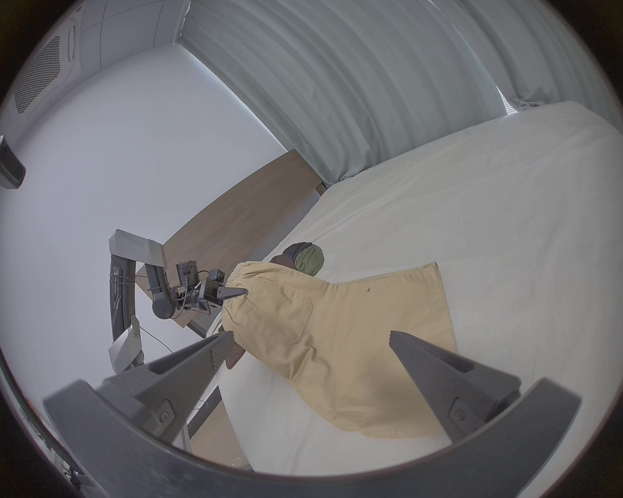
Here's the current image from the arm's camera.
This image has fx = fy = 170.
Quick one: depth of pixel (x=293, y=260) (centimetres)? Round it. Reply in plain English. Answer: The depth of pixel (x=293, y=260) is 62 cm.
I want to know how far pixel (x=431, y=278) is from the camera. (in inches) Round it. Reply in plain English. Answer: The z-distance from the camera to pixel (x=431, y=278) is 9 in.
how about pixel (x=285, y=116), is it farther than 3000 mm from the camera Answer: no
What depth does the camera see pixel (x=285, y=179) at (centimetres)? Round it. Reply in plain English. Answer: From where the picture was taken, pixel (x=285, y=179) is about 125 cm away.
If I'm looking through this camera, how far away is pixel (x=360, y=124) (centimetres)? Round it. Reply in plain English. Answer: In camera coordinates, pixel (x=360, y=124) has a depth of 94 cm.
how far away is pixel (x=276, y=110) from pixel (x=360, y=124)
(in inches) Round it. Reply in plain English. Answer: As the crow flies, pixel (x=360, y=124) to pixel (x=276, y=110) is 28 in.
